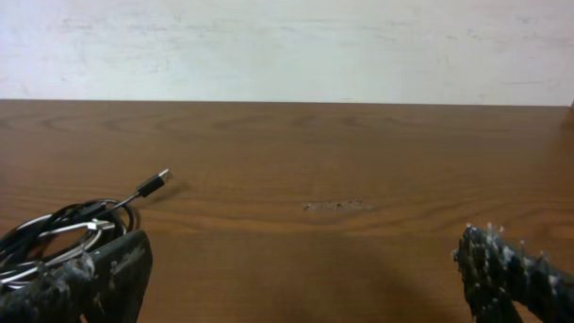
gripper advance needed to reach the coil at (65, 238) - 0.172 metres
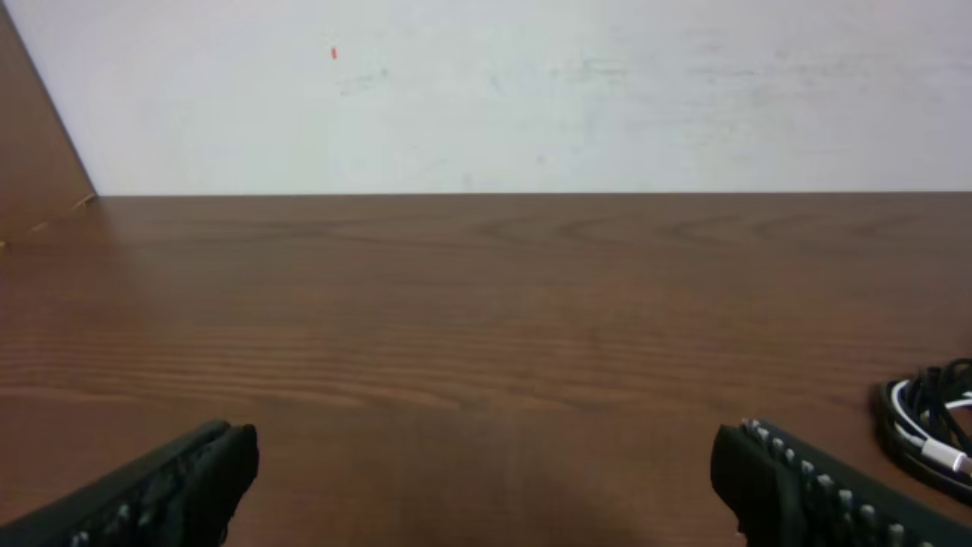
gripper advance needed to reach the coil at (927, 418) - 0.148 metres
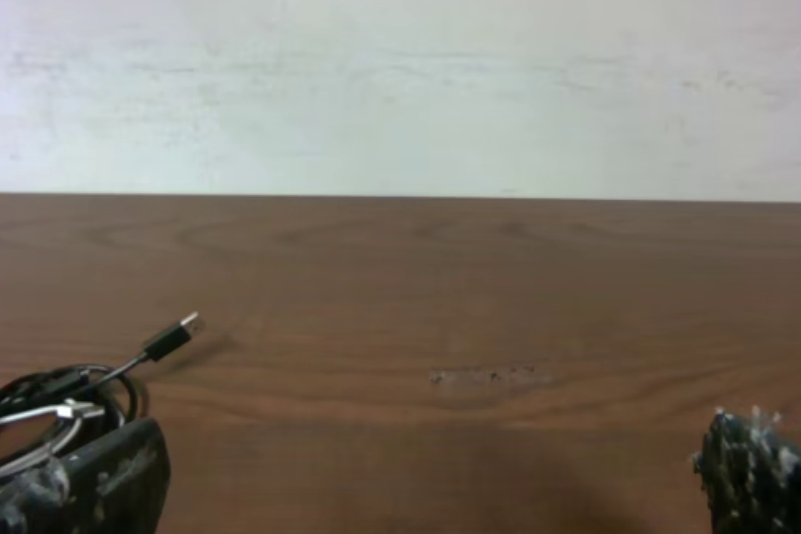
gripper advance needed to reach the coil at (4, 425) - 0.172 metres
